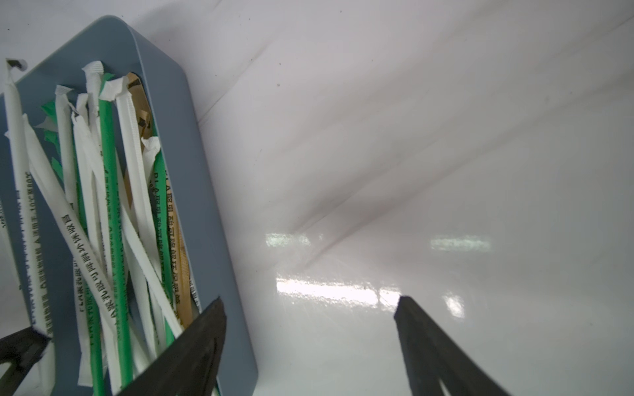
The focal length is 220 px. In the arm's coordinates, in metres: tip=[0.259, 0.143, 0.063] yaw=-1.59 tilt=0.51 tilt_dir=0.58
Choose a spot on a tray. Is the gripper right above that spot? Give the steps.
Tray: at (206, 206)
Going straight down, the gripper lands at: (336, 272)
Offset right in the image ≈ -0.089 m
Offset up in the image ≈ 0.038 m
Image right, in the arm's axes = (cos(yaw), sin(yaw)) = (cos(-1.59), sin(-1.59)) = (-0.019, -1.000)
Image up, in the arm's axes = (-sin(yaw), cos(yaw)) = (1.000, -0.019)
Move = offset right * image right + offset up * image up = -0.089 * (-0.019, -1.000) + 0.038 * (1.000, -0.019) = (0.040, 0.088) m
Goal = tip + move = (0.259, 0.143) + (0.040, 0.088) = (0.299, 0.231) m
Distance to move = sqrt(0.040^2 + 0.088^2) = 0.097 m
Lined up (within 0.02 m)? 0.097 >= 0.02, so no
